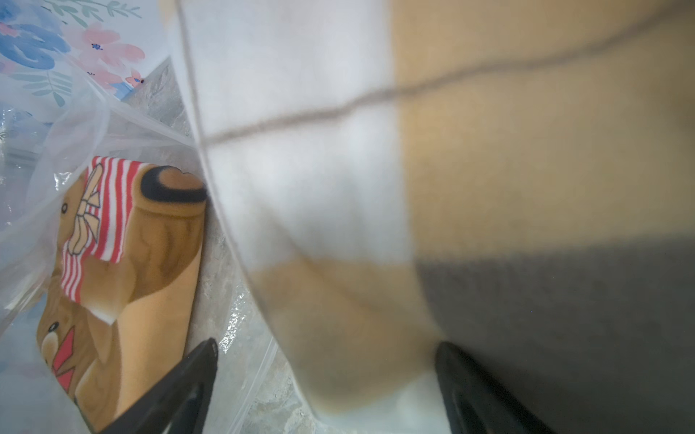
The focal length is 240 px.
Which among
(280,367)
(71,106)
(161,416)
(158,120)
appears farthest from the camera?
(71,106)

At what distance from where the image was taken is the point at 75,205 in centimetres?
37.0

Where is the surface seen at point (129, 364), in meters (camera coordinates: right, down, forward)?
(-0.223, 0.150, 0.267)

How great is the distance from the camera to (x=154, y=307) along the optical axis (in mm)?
275

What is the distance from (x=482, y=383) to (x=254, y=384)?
0.876 ft

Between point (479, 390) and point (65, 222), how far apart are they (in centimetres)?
55.4

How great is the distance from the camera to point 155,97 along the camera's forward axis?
16.18 inches

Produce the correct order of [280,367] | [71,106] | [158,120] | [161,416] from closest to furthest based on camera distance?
1. [161,416]
2. [280,367]
3. [158,120]
4. [71,106]

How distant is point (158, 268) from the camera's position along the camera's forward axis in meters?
0.275

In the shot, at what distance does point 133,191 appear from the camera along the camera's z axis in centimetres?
29.9

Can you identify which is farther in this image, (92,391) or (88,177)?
(88,177)

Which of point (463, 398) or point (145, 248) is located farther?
point (145, 248)

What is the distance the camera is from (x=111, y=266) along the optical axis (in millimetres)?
313

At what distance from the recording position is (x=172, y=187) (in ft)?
0.915

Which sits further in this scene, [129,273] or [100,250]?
[100,250]

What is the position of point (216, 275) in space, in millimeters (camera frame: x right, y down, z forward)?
(-147, 68, 309)

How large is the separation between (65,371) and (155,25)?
0.474m

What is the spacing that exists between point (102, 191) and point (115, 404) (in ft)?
0.808

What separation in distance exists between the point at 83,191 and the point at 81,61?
21.5 cm

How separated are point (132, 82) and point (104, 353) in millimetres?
432

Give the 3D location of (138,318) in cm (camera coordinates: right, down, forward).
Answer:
(-21.6, 10.5, 27.0)

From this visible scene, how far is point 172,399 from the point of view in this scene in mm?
69

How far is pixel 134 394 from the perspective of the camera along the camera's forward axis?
26.4 centimetres
